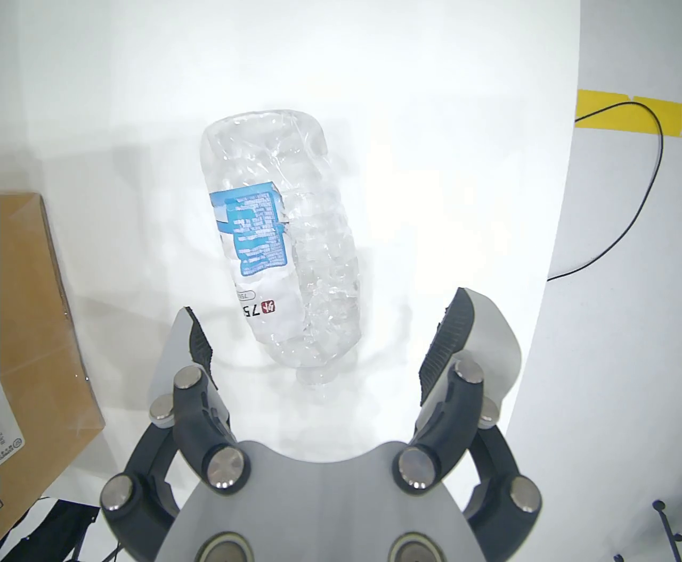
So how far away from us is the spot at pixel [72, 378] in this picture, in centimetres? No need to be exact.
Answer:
The camera is 23 centimetres from the spot at pixel [72, 378].
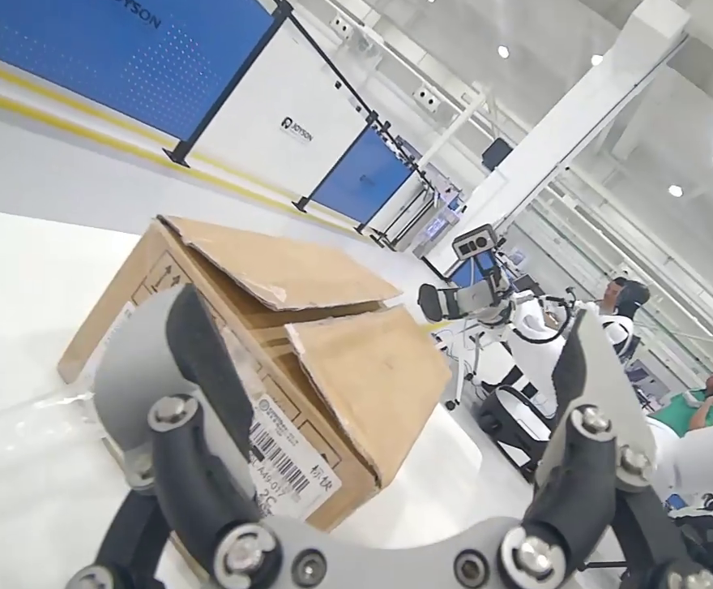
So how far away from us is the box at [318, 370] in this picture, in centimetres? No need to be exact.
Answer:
The camera is 26 centimetres from the box at [318, 370].
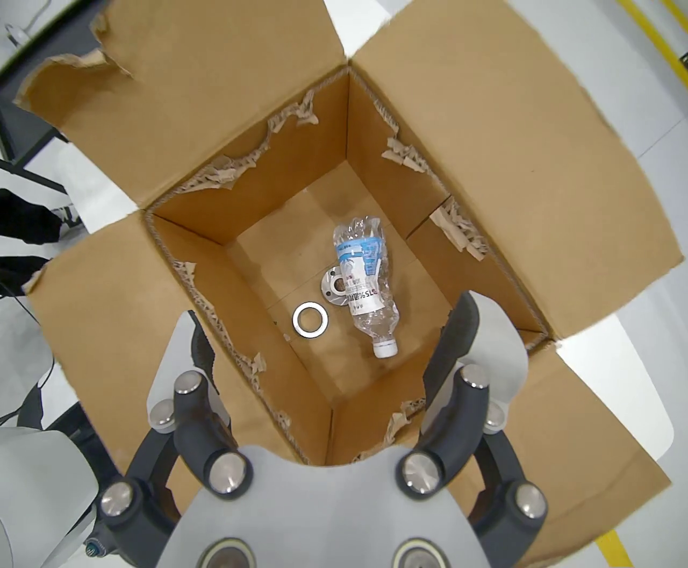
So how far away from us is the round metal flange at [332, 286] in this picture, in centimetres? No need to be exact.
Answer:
The camera is 37 centimetres from the round metal flange at [332, 286].
